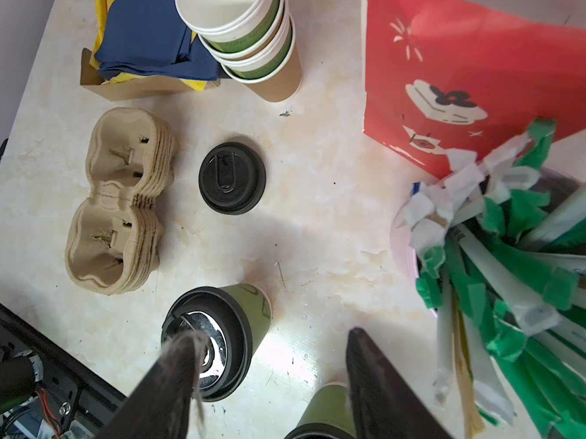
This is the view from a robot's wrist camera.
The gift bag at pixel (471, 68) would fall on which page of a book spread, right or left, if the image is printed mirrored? left
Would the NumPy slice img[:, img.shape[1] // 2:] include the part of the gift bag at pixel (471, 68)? yes
